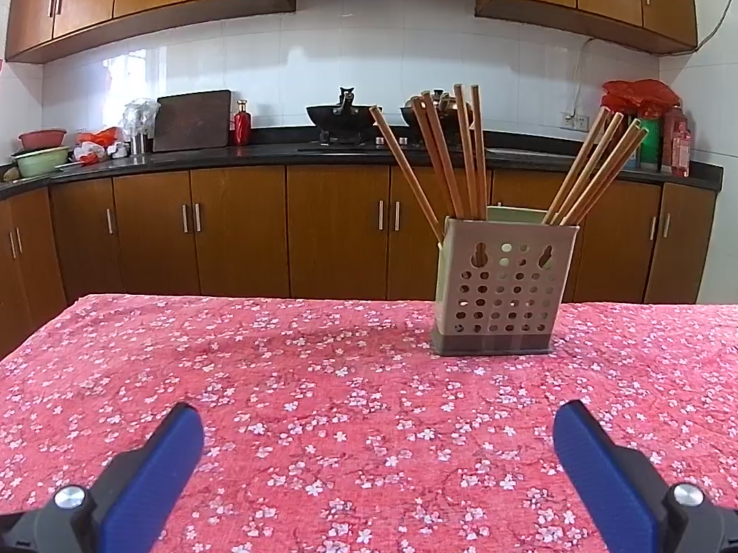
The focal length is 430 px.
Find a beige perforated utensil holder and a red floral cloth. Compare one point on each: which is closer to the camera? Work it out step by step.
Beige perforated utensil holder: pixel (503, 270), depth: about 40.1 cm
Red floral cloth: pixel (380, 545), depth: about 21.8 cm
Depths: 21.8 < 40.1
Closer: red floral cloth
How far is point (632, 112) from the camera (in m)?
1.749
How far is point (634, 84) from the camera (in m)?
1.767
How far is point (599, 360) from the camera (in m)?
0.421
